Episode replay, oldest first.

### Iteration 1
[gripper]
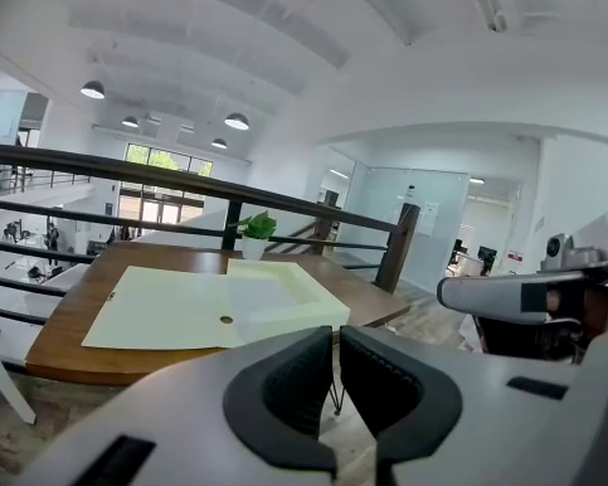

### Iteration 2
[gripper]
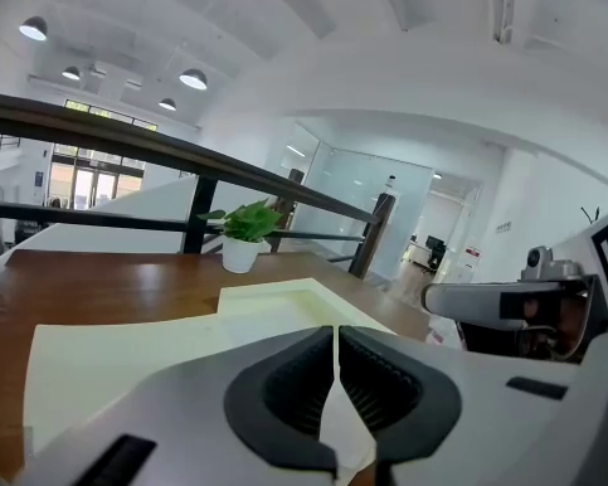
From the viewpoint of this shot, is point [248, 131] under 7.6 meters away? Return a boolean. true
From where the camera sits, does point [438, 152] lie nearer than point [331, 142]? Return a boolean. true
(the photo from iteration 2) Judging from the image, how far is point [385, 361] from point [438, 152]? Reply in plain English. Somewhere around 3.87 meters.
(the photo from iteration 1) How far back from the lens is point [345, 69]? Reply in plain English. About 2.62 meters.
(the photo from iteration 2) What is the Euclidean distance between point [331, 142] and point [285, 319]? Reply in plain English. Just about 4.64 meters.
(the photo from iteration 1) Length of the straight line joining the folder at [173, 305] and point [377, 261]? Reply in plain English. That's roughly 3.87 meters.
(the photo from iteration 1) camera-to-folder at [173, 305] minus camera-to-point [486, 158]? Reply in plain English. I'd say -1.68 meters.
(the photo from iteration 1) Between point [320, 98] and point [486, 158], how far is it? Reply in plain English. My estimate is 3.22 meters.
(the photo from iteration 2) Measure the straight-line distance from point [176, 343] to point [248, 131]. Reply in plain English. I get 4.03 meters.
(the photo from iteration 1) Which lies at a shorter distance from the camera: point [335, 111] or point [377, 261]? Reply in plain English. Pretty sure it's point [335, 111].
